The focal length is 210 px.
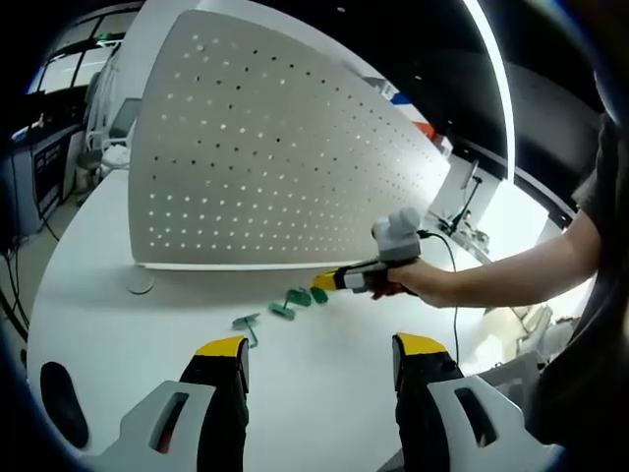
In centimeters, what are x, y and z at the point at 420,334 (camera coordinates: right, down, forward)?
(22.6, 21.0, 38.9)

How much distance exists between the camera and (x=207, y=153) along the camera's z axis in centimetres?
21.8

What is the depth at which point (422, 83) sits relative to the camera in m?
2.329

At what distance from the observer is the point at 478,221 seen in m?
4.106

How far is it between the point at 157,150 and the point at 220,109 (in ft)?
0.300

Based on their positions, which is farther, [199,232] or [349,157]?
[349,157]

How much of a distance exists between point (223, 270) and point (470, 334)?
2.206 feet

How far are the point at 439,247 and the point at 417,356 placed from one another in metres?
1.329

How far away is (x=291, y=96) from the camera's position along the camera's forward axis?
0.224 m

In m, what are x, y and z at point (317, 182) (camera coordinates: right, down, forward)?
(-0.001, -0.094, 0.333)

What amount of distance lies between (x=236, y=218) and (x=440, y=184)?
0.586 meters

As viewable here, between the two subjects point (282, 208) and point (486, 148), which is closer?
point (282, 208)

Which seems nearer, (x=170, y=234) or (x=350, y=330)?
(x=170, y=234)

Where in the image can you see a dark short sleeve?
(601, 182)

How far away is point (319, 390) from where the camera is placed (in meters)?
0.219

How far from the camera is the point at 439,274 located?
0.252 meters

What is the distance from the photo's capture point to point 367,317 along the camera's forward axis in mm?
384

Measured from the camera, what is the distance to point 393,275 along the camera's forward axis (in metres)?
0.283
